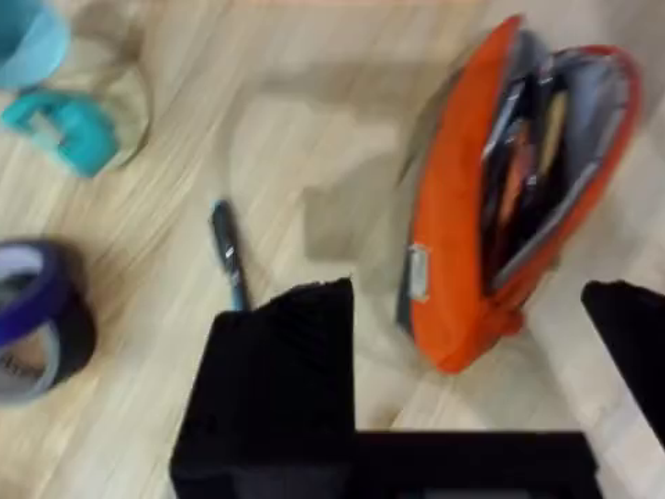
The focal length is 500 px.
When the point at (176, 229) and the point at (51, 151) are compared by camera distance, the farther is the point at (176, 229).
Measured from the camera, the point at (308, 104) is 375 millimetres away.
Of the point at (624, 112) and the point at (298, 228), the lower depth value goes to the point at (624, 112).
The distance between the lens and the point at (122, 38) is 383 millimetres.
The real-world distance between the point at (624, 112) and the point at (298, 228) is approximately 228 millimetres.
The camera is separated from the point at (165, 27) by 378 millimetres.
